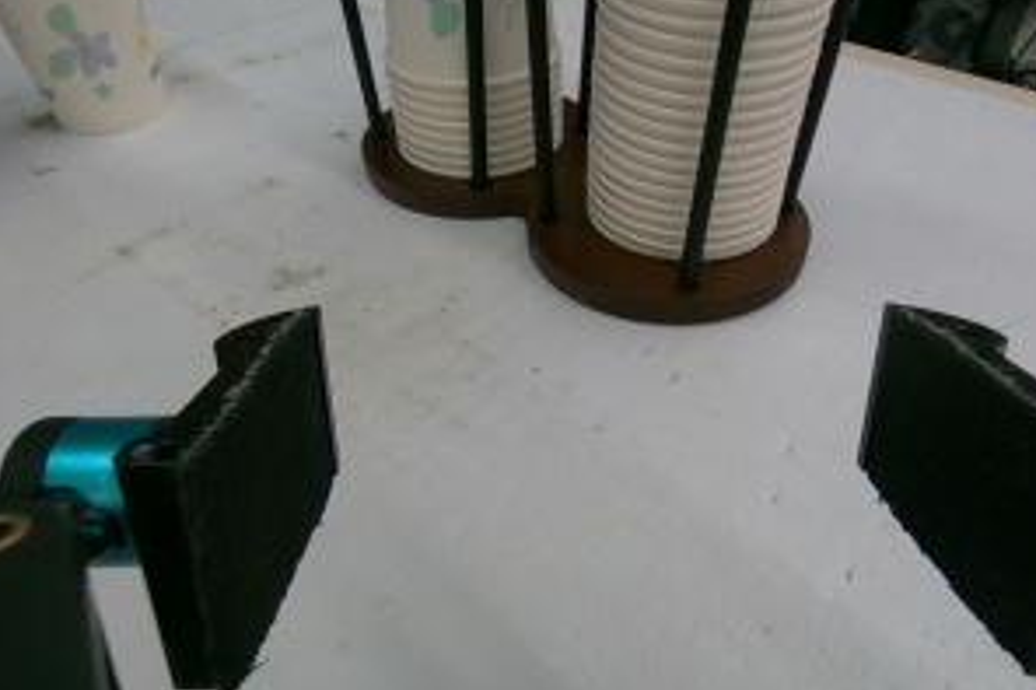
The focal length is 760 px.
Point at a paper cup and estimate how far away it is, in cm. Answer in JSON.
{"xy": [71, 19], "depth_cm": 34.1}
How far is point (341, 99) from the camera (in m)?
0.399
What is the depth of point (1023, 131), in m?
0.356
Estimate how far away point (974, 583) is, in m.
0.086
